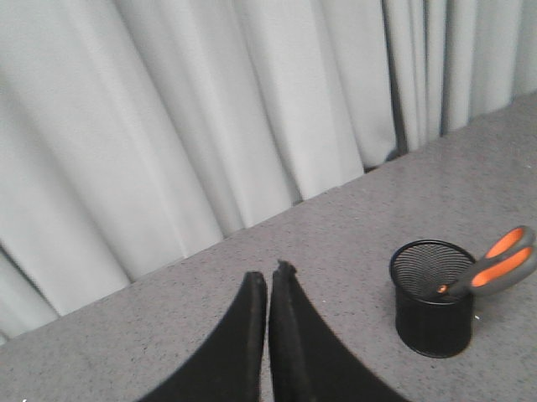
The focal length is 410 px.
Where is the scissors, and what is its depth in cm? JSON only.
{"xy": [509, 260], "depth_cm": 36.7}
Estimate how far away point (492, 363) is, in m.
0.44
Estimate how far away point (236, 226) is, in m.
0.69
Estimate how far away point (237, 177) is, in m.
0.63
